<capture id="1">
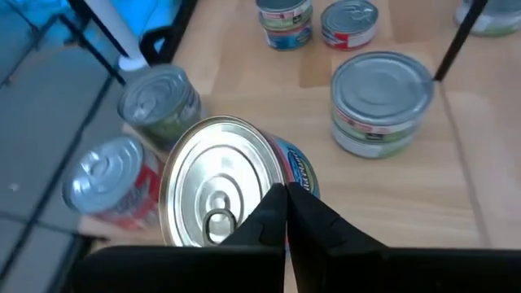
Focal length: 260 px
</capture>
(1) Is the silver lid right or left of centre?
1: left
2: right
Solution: 2
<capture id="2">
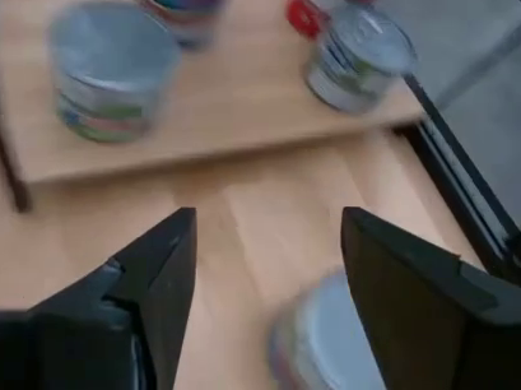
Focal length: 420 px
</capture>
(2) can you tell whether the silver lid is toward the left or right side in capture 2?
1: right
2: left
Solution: 2
